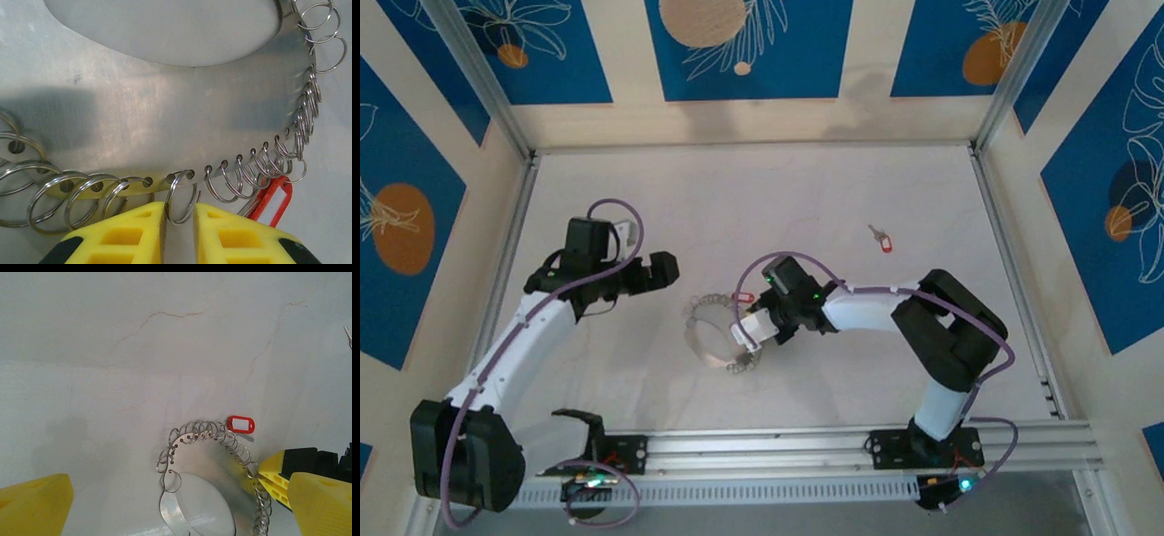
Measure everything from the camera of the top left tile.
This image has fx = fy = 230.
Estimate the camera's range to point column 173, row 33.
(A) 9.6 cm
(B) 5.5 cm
A
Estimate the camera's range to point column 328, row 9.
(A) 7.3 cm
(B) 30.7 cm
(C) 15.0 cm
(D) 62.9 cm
C
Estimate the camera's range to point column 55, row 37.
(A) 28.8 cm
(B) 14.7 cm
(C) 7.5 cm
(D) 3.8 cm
C
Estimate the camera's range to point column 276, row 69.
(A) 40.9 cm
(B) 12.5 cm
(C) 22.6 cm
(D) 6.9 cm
B
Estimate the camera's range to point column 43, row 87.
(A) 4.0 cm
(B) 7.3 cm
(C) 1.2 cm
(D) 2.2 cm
B
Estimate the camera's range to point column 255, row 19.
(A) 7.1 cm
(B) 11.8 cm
B
